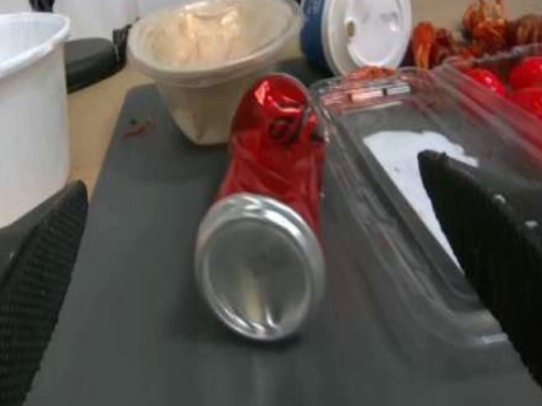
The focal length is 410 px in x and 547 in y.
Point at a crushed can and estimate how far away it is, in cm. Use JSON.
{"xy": [267, 207], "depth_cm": 15.6}
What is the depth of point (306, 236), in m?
0.156
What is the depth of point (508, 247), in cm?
8.4
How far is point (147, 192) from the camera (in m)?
0.291
